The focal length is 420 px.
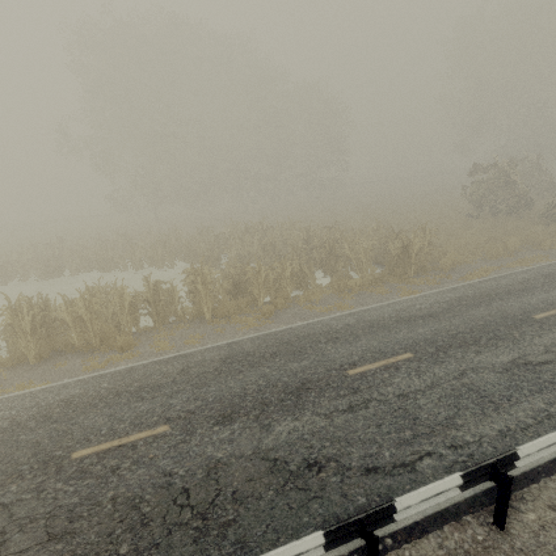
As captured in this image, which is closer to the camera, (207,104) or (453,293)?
(453,293)

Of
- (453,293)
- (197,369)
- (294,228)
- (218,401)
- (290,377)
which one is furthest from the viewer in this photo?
(294,228)

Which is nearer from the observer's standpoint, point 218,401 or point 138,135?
point 218,401

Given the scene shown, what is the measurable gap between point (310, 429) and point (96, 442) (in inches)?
156

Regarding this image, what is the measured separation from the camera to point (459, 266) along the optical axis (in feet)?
60.4

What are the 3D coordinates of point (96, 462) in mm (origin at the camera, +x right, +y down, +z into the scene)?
(-3145, 3180, 6670)

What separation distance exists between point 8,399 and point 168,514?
6117 millimetres

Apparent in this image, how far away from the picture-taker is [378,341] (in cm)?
1090

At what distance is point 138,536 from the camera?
17.0 ft

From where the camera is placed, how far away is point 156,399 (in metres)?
8.66

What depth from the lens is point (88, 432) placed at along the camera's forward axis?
7.57 m

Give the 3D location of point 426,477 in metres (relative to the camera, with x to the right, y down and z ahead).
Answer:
(2.22, 3.01, 6.19)

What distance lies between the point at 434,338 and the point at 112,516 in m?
8.44

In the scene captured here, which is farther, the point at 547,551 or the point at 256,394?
the point at 256,394

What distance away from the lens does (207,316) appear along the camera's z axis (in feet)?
46.6

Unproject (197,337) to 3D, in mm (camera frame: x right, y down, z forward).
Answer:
(-2525, 1871, 12689)

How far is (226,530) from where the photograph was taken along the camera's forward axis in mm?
5286

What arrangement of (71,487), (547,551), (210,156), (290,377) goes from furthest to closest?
(210,156)
(290,377)
(71,487)
(547,551)

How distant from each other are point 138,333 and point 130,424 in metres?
5.98

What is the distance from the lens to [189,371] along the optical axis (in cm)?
993
